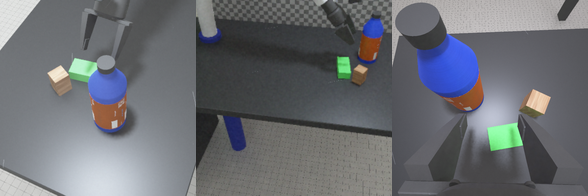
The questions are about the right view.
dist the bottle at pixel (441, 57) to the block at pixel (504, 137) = 16.6 cm
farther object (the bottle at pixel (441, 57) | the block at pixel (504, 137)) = The block
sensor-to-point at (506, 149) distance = 22.5 cm
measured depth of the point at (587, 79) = 26.6 cm
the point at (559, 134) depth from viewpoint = 23.2 cm
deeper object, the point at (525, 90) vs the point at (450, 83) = The point at (525, 90)
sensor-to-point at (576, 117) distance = 24.1 cm
